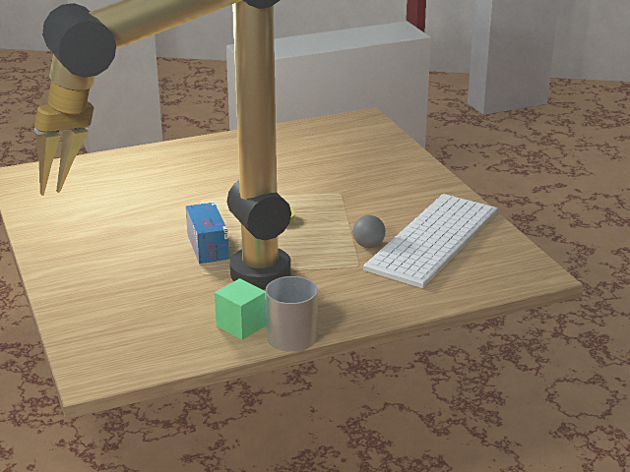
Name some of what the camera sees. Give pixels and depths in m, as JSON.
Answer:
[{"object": "box", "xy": [240, 309], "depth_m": 1.916}, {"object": "keyboard", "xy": [430, 240], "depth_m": 2.224}]

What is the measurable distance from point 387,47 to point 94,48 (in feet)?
6.15

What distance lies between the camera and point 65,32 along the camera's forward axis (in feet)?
5.43

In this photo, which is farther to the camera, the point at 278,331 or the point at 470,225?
the point at 470,225

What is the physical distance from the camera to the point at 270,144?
6.486 feet

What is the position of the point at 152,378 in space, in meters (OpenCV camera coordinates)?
(-0.274, 0.239, 1.851)

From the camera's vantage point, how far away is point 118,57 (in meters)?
3.90

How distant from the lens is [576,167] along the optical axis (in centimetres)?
397.2

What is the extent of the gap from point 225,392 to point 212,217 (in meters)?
0.76

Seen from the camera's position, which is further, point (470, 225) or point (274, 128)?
point (470, 225)

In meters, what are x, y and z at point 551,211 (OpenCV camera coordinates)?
(0.790, -0.081, 3.678)

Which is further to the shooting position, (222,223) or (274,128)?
(222,223)

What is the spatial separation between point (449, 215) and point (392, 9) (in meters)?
2.56

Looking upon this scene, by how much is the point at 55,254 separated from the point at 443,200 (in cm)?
82.3

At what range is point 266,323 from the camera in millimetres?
1937

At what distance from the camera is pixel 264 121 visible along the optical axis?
1948 mm

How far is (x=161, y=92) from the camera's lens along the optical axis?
181.10 inches

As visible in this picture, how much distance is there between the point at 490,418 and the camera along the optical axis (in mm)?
2732
